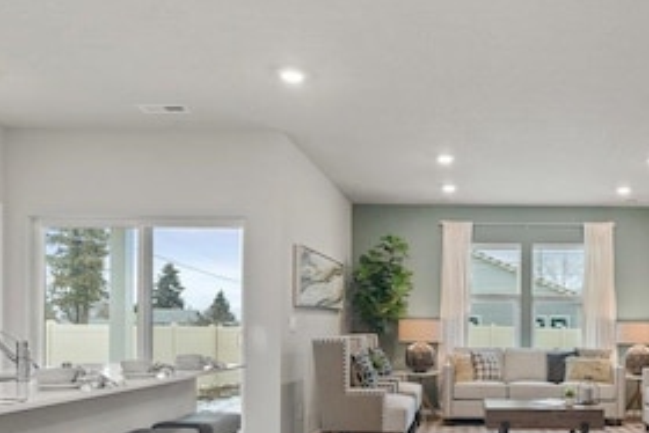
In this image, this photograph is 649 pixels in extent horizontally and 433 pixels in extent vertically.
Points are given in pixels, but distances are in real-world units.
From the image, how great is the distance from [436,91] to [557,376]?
4540 mm

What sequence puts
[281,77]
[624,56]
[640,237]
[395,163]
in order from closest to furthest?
[624,56] < [281,77] < [395,163] < [640,237]

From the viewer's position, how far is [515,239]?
9101mm

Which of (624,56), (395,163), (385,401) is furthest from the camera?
(395,163)

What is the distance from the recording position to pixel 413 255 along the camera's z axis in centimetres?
919

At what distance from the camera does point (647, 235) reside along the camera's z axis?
28.4ft

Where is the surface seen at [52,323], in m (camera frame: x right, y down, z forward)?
(-2.13, 0.90, 6.29)

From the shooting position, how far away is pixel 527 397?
7358 millimetres

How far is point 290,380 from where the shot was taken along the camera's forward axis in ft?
20.0

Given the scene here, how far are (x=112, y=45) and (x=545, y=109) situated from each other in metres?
2.73

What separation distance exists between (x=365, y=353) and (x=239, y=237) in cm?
155

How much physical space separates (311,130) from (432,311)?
3.92 metres

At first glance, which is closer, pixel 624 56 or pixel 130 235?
pixel 624 56

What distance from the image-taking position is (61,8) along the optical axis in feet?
13.0

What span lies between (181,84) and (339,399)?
8.59ft

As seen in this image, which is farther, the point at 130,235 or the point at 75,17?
the point at 130,235

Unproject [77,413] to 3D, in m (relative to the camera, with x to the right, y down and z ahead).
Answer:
(-1.06, 0.88, 3.34)

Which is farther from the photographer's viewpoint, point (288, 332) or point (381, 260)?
point (381, 260)

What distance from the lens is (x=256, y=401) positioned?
5.73 m

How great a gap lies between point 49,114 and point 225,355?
7.08 feet

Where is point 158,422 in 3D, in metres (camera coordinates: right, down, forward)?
(-0.90, 1.16, 4.11)

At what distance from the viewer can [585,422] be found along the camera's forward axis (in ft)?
19.3

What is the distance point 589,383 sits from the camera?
23.0 feet
